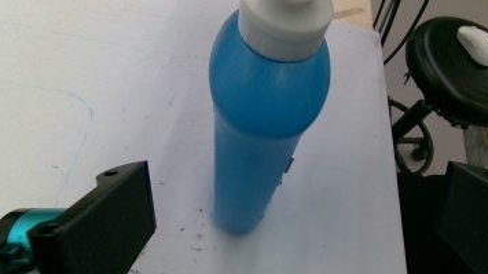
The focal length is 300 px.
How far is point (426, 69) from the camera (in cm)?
67.5
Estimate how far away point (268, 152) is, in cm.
13.0
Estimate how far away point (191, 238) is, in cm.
24.2
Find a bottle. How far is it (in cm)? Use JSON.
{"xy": [268, 59], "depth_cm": 10.5}
